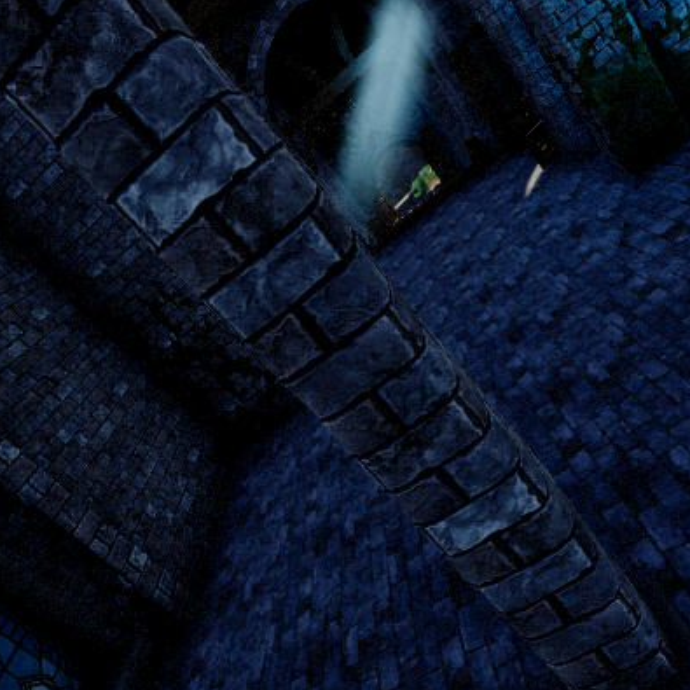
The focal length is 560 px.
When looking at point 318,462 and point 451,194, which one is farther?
point 451,194

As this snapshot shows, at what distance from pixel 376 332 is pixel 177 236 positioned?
27.9 inches

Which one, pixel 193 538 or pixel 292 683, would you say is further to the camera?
pixel 193 538

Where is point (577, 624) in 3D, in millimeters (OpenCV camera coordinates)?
(995, 1203, 2399)

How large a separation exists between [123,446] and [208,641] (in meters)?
2.92

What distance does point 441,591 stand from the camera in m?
4.53

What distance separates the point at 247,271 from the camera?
1.78 m

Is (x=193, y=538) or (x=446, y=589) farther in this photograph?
(x=193, y=538)

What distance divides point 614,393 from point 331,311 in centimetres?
401

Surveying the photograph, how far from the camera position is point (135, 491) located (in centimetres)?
733

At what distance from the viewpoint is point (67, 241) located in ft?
28.0

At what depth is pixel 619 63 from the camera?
746 cm

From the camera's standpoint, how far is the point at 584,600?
92.2 inches

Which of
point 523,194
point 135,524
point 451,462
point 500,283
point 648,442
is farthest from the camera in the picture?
point 523,194

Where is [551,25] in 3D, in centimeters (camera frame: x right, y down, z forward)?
(261, -407, 732)

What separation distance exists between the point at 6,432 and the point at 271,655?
12.6ft

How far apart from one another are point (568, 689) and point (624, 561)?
47.3 inches

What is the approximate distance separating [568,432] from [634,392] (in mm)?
640

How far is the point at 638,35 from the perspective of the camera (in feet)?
24.1

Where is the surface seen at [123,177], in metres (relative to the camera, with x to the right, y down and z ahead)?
(-0.66, -0.50, 1.67)

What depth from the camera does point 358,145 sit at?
25090 millimetres

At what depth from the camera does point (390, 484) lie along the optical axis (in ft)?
6.97

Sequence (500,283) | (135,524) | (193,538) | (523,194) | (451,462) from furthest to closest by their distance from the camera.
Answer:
(523,194) > (500,283) > (193,538) > (135,524) > (451,462)
